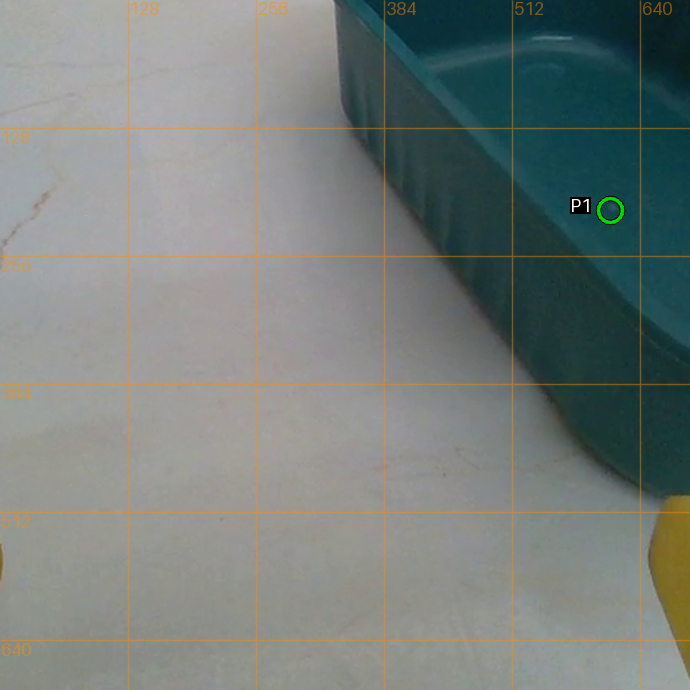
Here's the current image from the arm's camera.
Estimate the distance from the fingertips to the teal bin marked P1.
The gap from the gripper tips to the teal bin marked P1 is around 18.5cm.
